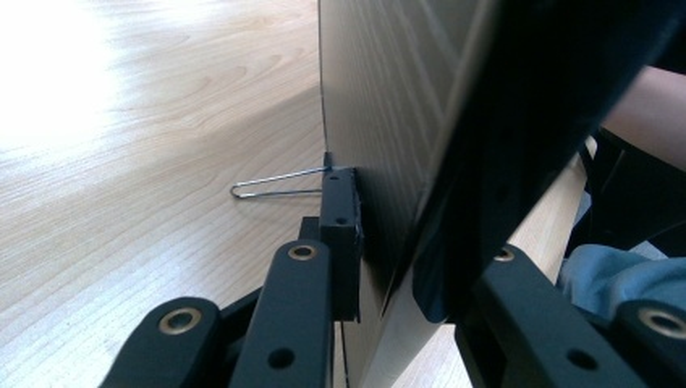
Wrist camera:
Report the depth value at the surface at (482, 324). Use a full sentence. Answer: The surface at (482, 324) appears at a camera distance of 6.9 centimeters.
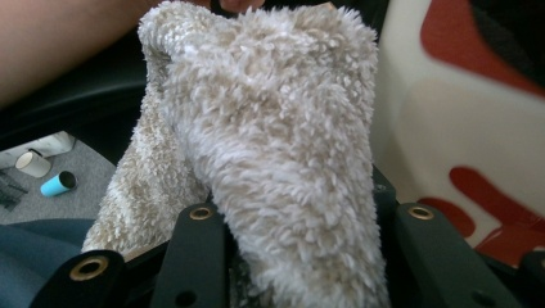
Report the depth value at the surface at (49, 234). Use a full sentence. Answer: The surface at (49, 234) appears at a camera distance of 24.8 centimeters.
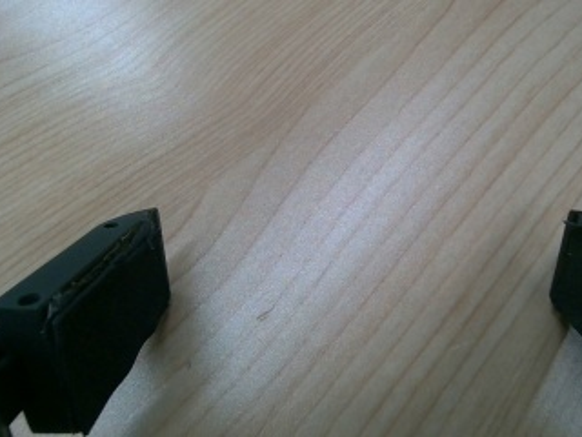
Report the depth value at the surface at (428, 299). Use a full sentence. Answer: The surface at (428, 299) appears at a camera distance of 9.2 centimeters.
